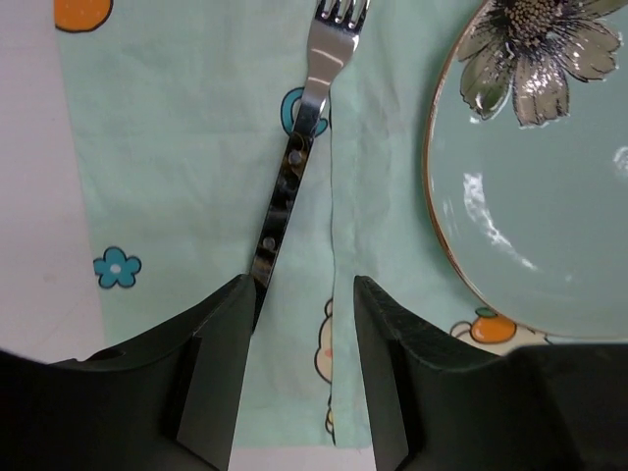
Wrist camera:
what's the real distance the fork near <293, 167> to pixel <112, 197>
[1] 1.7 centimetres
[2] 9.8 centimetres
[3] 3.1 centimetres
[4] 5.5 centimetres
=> [2]
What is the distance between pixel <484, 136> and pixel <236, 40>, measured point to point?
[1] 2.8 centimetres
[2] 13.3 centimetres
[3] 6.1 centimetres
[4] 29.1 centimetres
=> [2]
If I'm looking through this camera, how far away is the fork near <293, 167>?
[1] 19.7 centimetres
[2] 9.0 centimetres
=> [1]
